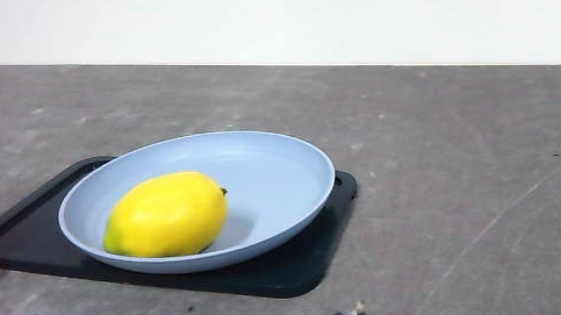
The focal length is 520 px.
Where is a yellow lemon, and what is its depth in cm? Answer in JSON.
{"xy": [167, 213], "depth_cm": 32.5}
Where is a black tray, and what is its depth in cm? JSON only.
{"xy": [294, 267], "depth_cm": 34.8}
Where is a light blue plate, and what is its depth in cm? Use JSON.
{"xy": [272, 174], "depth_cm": 44.4}
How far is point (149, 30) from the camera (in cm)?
78.0
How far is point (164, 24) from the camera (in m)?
0.772
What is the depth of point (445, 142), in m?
0.523
